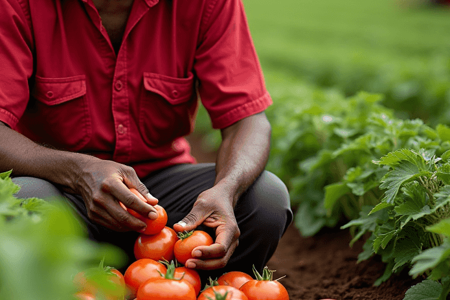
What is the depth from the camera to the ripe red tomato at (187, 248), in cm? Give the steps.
Edges: (175, 259), (208, 234)
True size across the line of sight ≈ 17.4 cm
Apparent size = sqrt((208 - 175)^2 + (259 - 234)^2) = 41 px
Focal length ≈ 590 px
Depth = focal length * true size / apparent size = 590 * 17.4 / 41 = 250.4 cm
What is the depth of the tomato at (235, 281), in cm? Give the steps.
Edges: (217, 282), (253, 279)
True size across the line of sight ≈ 15.7 cm
Apparent size = sqrt((253 - 217)^2 + (282 - 279)^2) = 36 px
Depth = focal length * true size / apparent size = 590 * 15.7 / 36 = 257.3 cm
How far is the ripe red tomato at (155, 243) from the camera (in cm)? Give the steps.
Edges: (134, 243), (174, 243)
True size across the line of sight ≈ 17.7 cm
Apparent size = 174 - 134 = 40 px
Depth = focal length * true size / apparent size = 590 * 17.7 / 40 = 261.1 cm
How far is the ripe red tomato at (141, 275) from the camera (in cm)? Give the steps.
Edges: (126, 286), (160, 262)
True size across the line of sight ≈ 16.8 cm
Apparent size = sqrt((160 - 126)^2 + (286 - 262)^2) = 42 px
Depth = focal length * true size / apparent size = 590 * 16.8 / 42 = 236.0 cm
